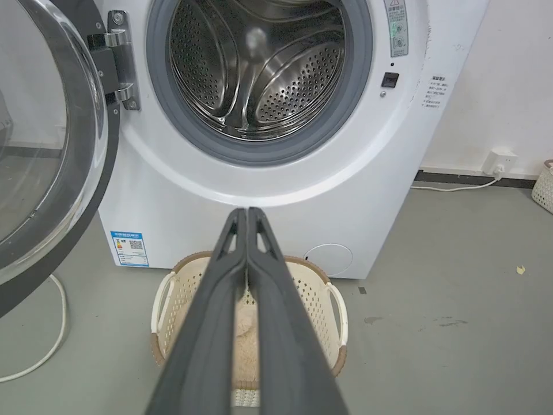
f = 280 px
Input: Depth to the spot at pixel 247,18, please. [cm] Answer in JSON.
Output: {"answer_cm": 68.3}
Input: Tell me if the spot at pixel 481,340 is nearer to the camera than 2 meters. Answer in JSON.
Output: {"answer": true}
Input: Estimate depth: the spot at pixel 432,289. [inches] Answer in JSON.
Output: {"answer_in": 29.6}
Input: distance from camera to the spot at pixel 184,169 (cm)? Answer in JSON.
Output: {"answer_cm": 51.7}
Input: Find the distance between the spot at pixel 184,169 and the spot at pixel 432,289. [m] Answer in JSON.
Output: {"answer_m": 0.682}
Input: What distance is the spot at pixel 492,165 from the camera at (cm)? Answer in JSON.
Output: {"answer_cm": 113.2}
